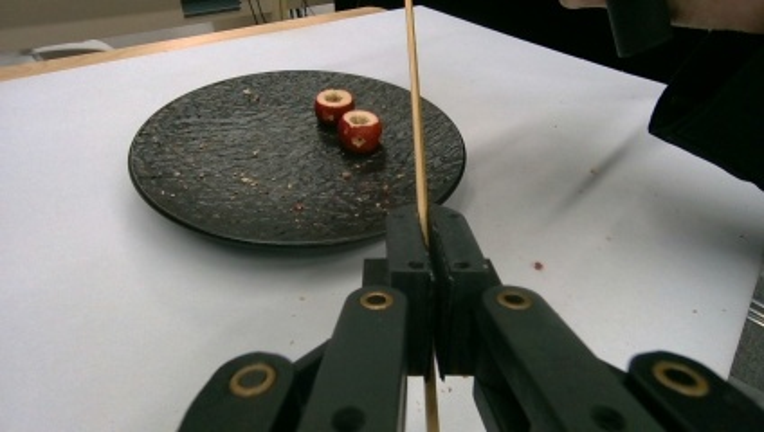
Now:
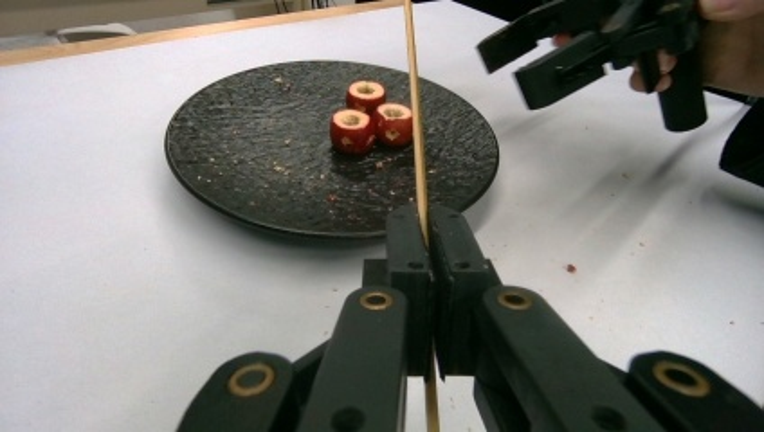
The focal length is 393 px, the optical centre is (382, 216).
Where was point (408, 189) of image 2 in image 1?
[376, 195]
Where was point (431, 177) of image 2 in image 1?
[399, 181]
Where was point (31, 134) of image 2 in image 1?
out of view
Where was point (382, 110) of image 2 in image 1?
[348, 118]
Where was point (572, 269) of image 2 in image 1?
[539, 266]
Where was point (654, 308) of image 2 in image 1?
[620, 301]
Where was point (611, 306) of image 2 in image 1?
[578, 301]
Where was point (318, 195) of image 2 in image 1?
[284, 204]
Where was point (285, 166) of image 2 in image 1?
[253, 177]
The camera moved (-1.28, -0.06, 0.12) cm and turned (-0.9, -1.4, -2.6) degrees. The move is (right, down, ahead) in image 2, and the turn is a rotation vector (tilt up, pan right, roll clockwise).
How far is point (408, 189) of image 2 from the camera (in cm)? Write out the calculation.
In image 1: (376, 195)
Lens distortion: small
Corrected for the turn = (376, 195) rotated by (0.9, 1.4, 2.6) degrees = (387, 189)
Disparity in x = 387 - 408 = -21 px
Pixels from centre = 387 - 382 = 5 px
Depth = (focal length · move right - pixels from centre · move ahead) / disparity = (393 · (-1.28) - 5 · 0.12) / (-21) = (-503.04 - 0.6) / (-21) = -503.64 / (-21) = 24.0 cm
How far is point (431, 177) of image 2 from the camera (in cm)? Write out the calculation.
In image 1: (399, 181)
Lens distortion: small
Corrected for the turn = (399, 181) rotated by (0.9, 1.4, 2.6) degrees = (410, 176)
Disparity in x = 410 - 431 = -21 px
Pixels from centre = 410 - 382 = 28 px
Depth = (focal length · move right - pixels from centre · move ahead) / disparity = (393 · (-1.28) - 28 · 0.12) / (-21) = (-503.04 - 3.36) / (-21) = -506.4 / (-21) = 24.1 cm
